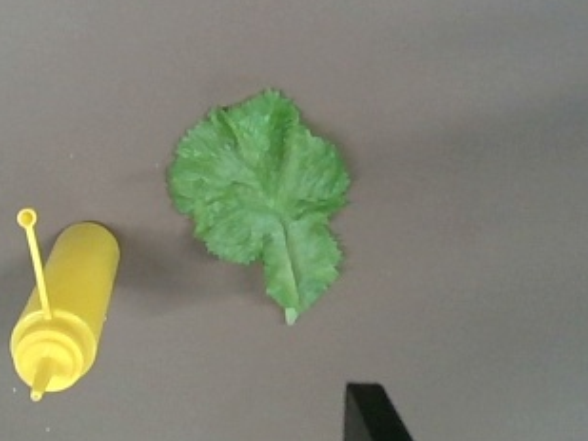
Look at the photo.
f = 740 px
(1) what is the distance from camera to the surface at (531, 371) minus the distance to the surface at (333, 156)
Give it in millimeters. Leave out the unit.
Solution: 99
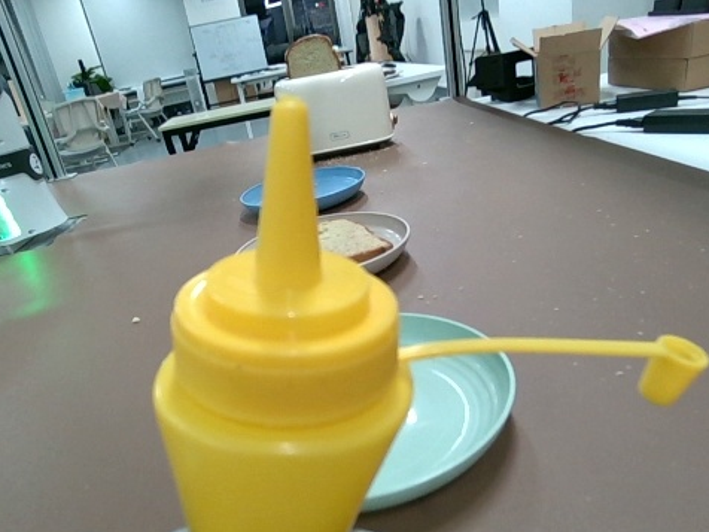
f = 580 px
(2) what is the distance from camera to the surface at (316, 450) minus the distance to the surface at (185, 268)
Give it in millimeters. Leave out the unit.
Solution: -638
